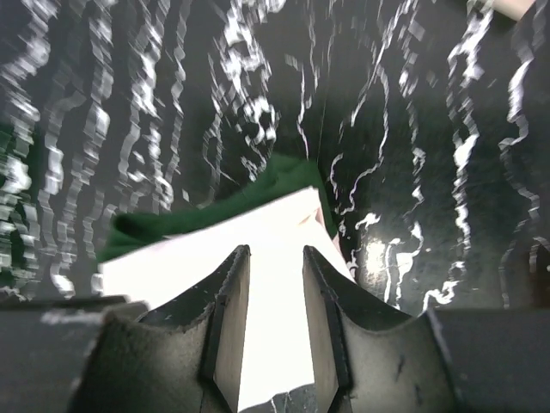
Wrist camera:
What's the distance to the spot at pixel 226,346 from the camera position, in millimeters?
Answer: Its depth is about 85 millimeters.
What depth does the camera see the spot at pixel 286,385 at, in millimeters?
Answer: About 303 millimeters.
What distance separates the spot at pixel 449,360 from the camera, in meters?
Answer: Maybe 0.031 meters.
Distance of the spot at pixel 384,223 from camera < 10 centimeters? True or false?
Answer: False
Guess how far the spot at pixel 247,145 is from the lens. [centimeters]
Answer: Approximately 33.8 centimeters.
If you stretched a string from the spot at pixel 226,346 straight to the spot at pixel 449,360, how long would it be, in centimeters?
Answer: I'd say 6.4 centimeters.
